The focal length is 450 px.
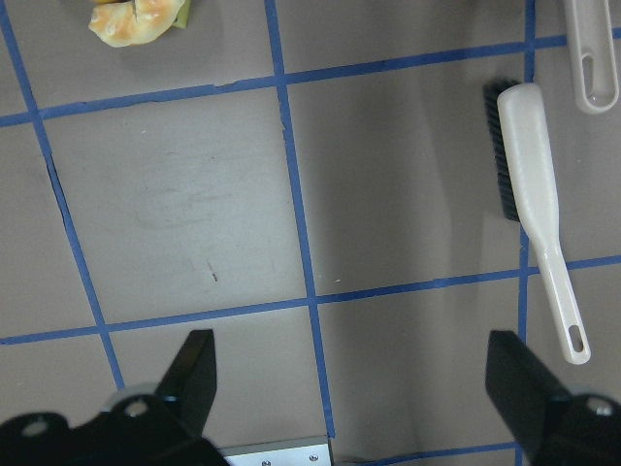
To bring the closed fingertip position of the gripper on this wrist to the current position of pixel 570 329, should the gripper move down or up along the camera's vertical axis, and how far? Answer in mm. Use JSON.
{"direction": "down", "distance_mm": 56}

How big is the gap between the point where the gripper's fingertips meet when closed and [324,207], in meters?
0.324

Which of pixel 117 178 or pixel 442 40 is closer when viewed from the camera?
pixel 442 40

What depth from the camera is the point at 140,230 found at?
477mm

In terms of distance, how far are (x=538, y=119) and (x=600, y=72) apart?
5.8 centimetres

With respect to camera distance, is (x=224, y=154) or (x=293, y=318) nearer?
(x=224, y=154)

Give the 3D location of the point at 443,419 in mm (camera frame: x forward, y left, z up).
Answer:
(570, -157, -237)

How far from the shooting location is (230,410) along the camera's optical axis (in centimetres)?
55.4

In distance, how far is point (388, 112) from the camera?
1.470 feet

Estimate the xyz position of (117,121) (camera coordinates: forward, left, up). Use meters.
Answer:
(0.441, 0.196, 0.107)

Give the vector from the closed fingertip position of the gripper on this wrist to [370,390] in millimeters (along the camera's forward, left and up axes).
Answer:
(392, -51, -155)

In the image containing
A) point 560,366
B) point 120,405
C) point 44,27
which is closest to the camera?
point 120,405

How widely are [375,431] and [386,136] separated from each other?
14.43 inches

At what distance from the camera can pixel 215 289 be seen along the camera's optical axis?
50.2 centimetres

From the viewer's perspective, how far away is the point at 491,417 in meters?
0.571

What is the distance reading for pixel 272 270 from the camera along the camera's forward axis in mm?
497

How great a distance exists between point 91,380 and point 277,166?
338 mm

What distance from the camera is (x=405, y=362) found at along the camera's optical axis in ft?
1.772

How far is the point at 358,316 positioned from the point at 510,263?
0.179 meters

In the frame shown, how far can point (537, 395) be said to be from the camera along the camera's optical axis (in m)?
0.111

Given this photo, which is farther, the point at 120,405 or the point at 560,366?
the point at 560,366

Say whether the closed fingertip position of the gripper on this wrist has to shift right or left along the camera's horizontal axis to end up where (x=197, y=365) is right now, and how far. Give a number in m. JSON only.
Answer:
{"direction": "left", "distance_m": 0.044}

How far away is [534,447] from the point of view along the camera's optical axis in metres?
0.077

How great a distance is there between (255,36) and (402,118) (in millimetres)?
160

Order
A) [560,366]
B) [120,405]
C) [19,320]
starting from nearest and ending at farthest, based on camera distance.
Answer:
[120,405]
[19,320]
[560,366]

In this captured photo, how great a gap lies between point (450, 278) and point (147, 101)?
1.201ft

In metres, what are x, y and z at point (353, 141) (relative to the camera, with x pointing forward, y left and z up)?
(0.456, -0.035, 0.091)
